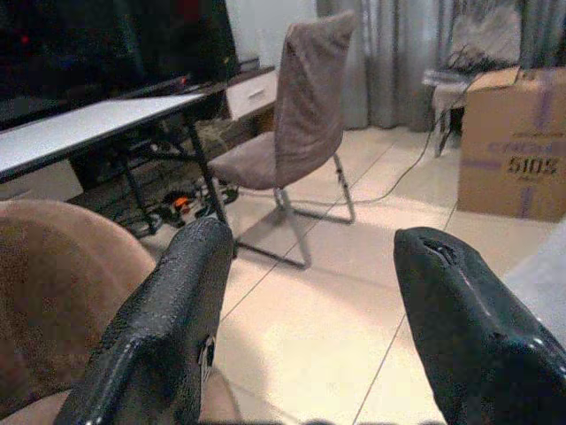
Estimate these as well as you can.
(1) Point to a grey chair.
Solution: 297,142
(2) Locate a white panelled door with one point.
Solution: No white panelled door in view
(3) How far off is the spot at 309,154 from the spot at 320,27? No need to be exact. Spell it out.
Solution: Three hundred ninety-one millimetres
